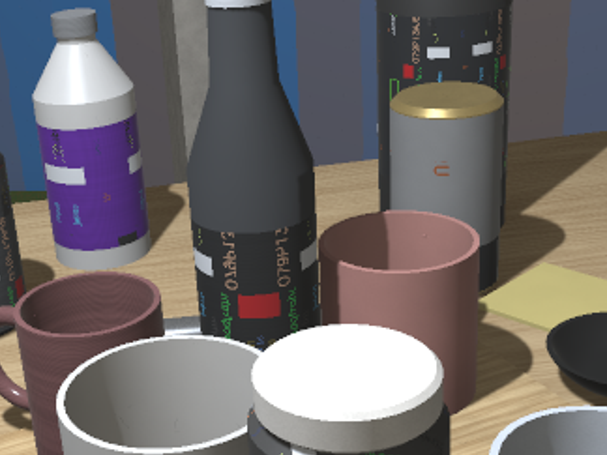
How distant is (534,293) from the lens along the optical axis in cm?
69.4

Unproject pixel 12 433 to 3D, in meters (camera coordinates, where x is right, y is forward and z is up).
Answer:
(-0.153, 0.566, -0.108)

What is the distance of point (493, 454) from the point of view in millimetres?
388

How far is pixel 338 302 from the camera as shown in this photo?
0.553 m

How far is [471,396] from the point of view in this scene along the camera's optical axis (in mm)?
580

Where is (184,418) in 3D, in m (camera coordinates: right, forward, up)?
(-0.051, 0.473, -0.083)

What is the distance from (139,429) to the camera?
18.46 inches

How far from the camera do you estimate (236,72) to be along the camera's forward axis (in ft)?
1.612

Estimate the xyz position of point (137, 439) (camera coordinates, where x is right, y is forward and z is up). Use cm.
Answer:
(-7.1, 47.0, -9.1)

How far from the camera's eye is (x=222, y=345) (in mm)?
455

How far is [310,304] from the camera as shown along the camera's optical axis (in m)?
0.534

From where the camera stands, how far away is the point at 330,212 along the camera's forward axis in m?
0.839
